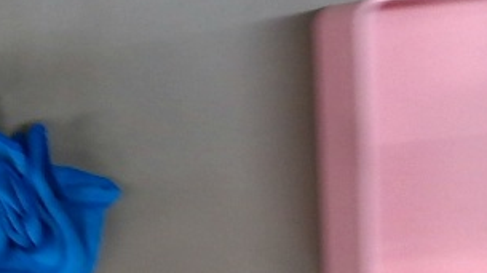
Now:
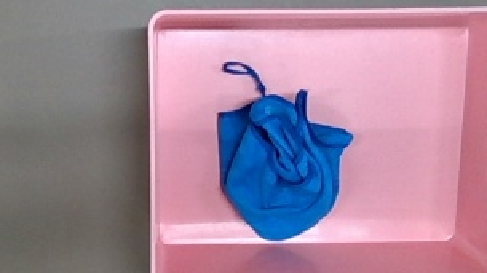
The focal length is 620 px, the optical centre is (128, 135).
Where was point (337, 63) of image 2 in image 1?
out of view
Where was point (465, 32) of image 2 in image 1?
out of view
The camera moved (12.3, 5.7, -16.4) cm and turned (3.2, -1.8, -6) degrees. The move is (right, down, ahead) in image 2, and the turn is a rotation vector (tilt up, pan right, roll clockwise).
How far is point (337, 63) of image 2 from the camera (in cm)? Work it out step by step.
In image 1: out of view, so can't triangulate
Depth by eye ≈ 58.9 cm
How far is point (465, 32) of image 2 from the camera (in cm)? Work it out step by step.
In image 1: out of view, so can't triangulate
Depth by eye ≈ 58.1 cm
